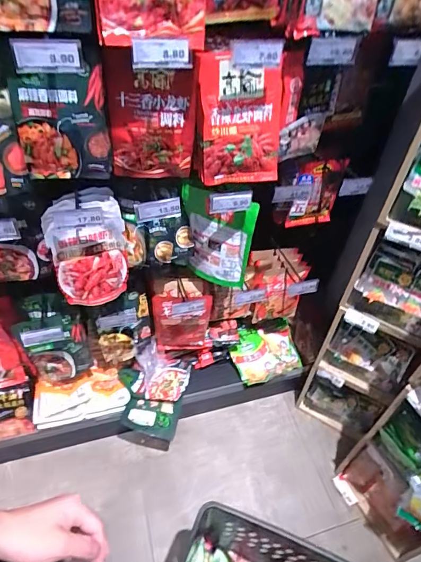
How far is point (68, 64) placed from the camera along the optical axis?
2.135 ft

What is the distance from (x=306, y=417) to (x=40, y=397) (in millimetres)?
983

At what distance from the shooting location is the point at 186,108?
851 millimetres

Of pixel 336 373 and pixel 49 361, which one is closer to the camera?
pixel 49 361

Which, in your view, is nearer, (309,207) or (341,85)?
(341,85)

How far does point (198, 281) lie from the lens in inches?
50.98

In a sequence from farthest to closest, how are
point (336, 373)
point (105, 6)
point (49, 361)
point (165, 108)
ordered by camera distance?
point (336, 373)
point (49, 361)
point (165, 108)
point (105, 6)

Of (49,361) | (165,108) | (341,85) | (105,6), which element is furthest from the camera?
(49,361)

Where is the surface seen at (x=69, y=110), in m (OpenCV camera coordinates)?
(-0.283, -0.341, 0.777)

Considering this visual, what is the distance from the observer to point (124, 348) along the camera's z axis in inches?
50.51

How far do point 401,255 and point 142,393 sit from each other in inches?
36.41

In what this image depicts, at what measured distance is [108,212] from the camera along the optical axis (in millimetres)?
939

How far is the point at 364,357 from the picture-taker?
1293 mm

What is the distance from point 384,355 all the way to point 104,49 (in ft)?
3.789

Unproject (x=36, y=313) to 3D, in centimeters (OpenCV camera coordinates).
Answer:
(-54.7, 10.2, 121.7)

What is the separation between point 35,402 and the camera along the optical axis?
4.160ft

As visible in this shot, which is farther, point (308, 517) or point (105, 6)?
point (308, 517)

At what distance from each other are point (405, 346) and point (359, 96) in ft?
2.529

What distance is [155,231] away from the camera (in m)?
1.074

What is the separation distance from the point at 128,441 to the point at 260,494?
0.498 m

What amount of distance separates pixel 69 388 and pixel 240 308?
2.162 feet

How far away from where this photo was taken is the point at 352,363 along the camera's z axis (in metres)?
1.298

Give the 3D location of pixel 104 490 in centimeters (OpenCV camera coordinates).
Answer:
(-35.7, 70.6, 130.7)
